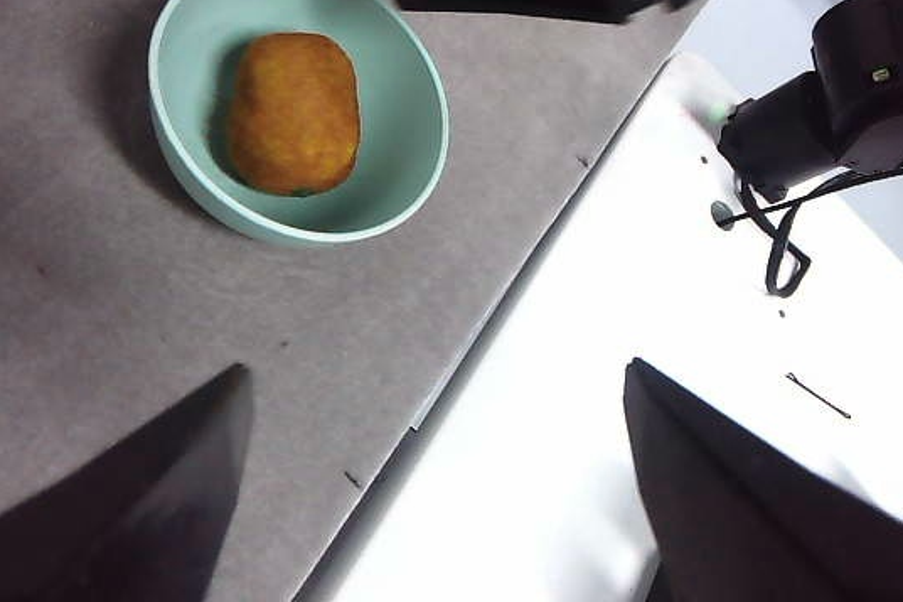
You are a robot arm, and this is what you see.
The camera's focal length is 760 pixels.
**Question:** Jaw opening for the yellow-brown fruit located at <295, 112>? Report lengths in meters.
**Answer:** 0.052 meters.

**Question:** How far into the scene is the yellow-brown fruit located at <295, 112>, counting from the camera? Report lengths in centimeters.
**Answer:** 30.3 centimeters.

